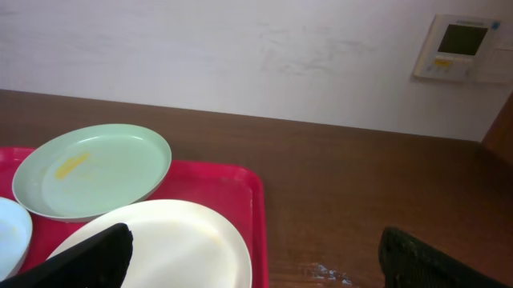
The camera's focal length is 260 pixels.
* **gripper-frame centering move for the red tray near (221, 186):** Left by 5 centimeters, then down by 15 centimeters.
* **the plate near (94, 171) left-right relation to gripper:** Left.
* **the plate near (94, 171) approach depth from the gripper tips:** 24 centimeters.
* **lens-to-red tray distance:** 38 centimeters.
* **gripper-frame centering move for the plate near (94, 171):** Left by 22 centimeters, then down by 12 centimeters.
